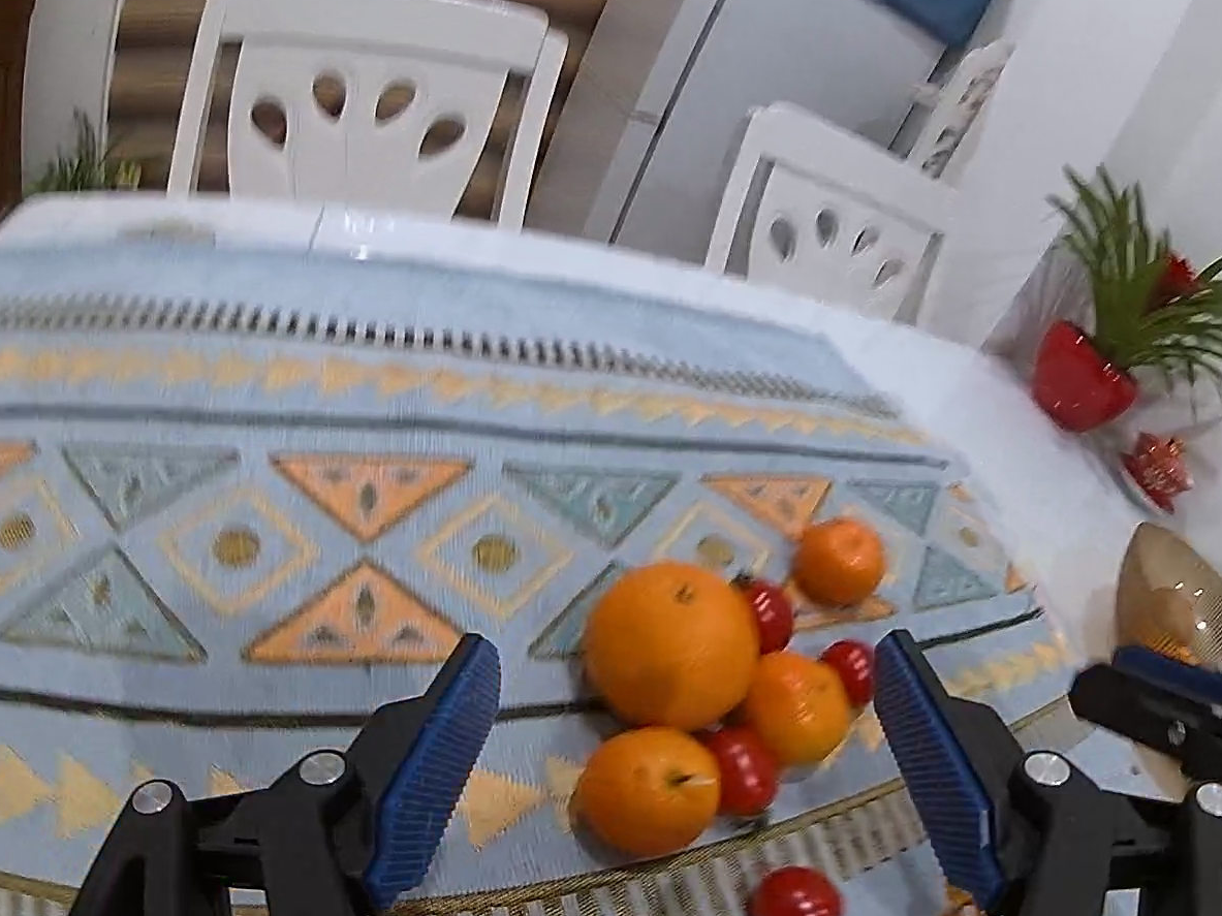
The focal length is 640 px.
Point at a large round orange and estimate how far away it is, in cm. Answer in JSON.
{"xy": [668, 637], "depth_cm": 19.1}
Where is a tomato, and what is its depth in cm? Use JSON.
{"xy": [794, 903], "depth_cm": 16.5}
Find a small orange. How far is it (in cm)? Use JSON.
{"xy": [794, 706], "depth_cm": 21.1}
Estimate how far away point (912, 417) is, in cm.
52.7
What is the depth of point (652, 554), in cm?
27.6
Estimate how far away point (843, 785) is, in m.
0.228
